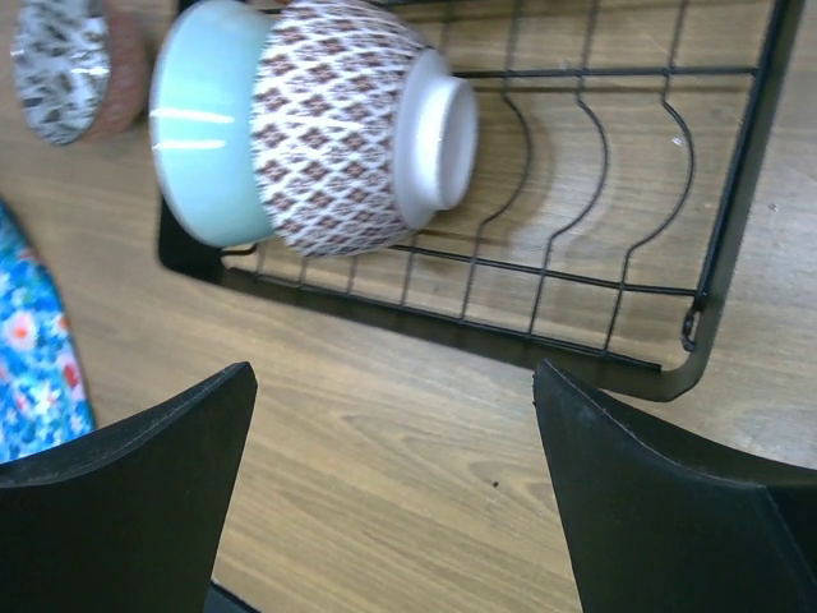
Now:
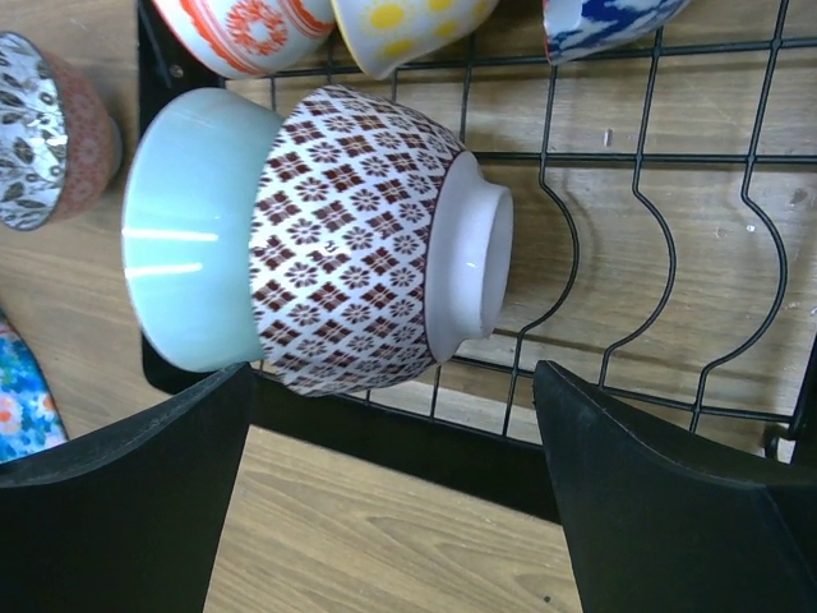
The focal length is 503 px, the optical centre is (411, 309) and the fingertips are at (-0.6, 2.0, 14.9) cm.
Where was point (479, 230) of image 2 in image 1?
[438, 116]
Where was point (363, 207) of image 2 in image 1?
[340, 97]
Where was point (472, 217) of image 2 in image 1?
[432, 105]
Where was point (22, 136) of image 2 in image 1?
[65, 69]
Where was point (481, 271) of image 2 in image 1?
[440, 151]
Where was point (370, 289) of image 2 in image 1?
[348, 164]
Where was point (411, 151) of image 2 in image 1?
[378, 49]
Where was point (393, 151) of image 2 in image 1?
[363, 50]
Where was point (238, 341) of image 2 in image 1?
[246, 213]
